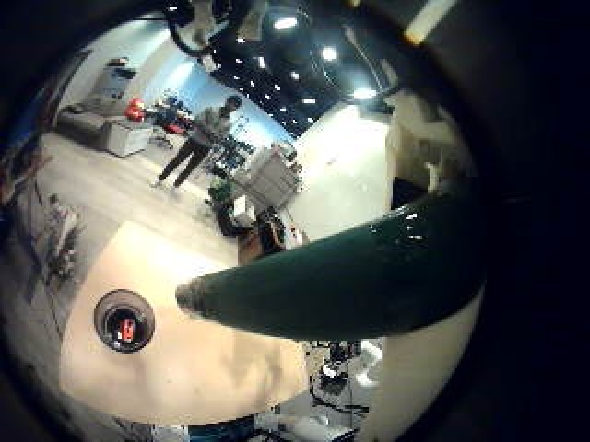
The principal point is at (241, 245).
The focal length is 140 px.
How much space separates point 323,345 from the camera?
0.30 metres

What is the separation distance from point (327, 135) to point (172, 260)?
3211mm

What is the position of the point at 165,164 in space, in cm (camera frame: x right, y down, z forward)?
(-152.1, -162.3, 231.9)

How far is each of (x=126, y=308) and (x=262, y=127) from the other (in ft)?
22.45

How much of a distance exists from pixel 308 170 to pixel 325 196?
763 mm

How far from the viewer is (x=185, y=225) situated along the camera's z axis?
179.9 cm

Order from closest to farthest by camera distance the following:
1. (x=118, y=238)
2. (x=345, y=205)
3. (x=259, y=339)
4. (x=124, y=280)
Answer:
(x=124, y=280) < (x=118, y=238) < (x=259, y=339) < (x=345, y=205)

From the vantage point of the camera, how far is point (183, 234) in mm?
1693

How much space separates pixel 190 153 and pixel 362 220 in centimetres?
224.1

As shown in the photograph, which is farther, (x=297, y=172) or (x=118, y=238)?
(x=297, y=172)

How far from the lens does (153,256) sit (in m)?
0.53

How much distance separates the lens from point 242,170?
6.744ft

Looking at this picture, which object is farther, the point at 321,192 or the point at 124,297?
the point at 321,192

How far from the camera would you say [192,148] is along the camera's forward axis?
150.7 cm

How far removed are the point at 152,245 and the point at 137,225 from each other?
5.03 inches

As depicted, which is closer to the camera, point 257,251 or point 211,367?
point 211,367

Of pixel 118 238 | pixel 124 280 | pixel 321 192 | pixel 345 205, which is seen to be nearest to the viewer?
pixel 124 280

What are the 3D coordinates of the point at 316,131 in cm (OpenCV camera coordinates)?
(161.9, -243.0, 215.4)

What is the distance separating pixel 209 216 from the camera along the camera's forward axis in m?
2.29

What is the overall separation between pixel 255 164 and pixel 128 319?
247.5 cm

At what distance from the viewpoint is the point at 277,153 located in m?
1.83

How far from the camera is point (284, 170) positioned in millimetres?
1945

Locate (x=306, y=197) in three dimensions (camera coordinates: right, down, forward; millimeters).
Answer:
(1059, -750, 1998)
